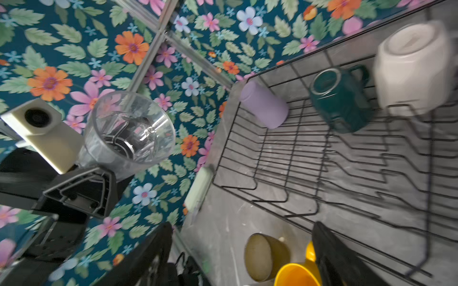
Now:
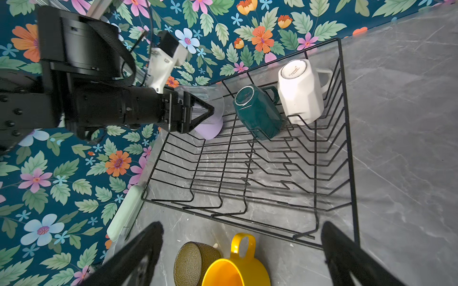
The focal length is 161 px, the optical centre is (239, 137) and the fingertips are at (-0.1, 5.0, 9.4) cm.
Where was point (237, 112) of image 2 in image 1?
[314, 101]
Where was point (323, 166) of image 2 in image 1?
[445, 176]
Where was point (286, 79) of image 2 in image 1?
[394, 56]
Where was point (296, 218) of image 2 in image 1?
[391, 236]
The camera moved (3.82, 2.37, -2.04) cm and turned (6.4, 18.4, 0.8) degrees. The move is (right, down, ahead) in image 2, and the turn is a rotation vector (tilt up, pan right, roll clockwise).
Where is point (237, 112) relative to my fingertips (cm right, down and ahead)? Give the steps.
In image 1: (314, 101)
Lens distortion: small
Corrected for the turn = (314, 101) rotated by (-6.4, -18.4, -0.8) degrees = (256, 121)
Disparity in x = 256 - 237 = 19 px
Pixels from centre = 256 - 239 = 17 px
Depth = (focal length * move right - pixels from centre * move ahead) / disparity = (161 * 3.82 - 17 * (-2.04)) / 19 = (615.02 - (-34.68)) / 19 = 649.7 / 19 = 34.2 cm
Right of the camera ≈ -0.3 cm
Down from the camera ≈ -5.1 cm
Offset = (right, down, depth) - fingertips = (-0.3, -5.1, 34.2) - (-0.1, 5.0, 9.4) = (-0.2, -10.1, 24.8) cm
Would the fingertips close on that exact spot? no
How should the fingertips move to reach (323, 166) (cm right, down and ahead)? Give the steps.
In image 1: (445, 176)
Lens distortion: small
Corrected for the turn = (445, 176) rotated by (-6.4, -18.4, -0.8) degrees = (350, 181)
Disparity in x = 350 - 323 = 27 px
Pixels from centre = 350 - 239 = 111 px
Depth = (focal length * move right - pixels from centre * move ahead) / disparity = (161 * 3.82 - 111 * (-2.04)) / 27 = (615.02 - (-226.44)) / 27 = 841.46 / 27 = 31.2 cm
Right of the camera ≈ 16.3 cm
Down from the camera ≈ 5.1 cm
Offset = (right, down, depth) - fingertips = (16.3, 5.1, 31.2) - (-0.1, 5.0, 9.4) = (16.4, 0.1, 21.8) cm
Would the fingertips close on that exact spot? no
